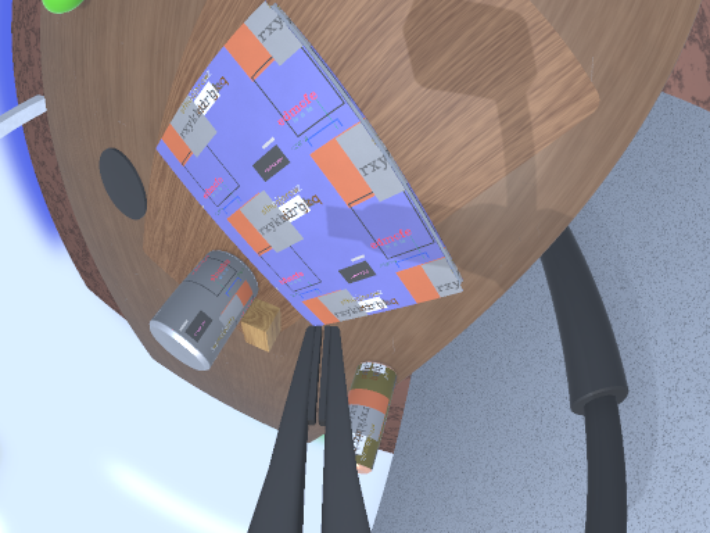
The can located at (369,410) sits 22.4 cm from the gripper's fingertips.
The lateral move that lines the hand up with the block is 8.9 cm left.
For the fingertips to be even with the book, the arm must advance 10.9 cm.
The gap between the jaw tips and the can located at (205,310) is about 17.2 cm.
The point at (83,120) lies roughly 40.2 cm from the fingertips.
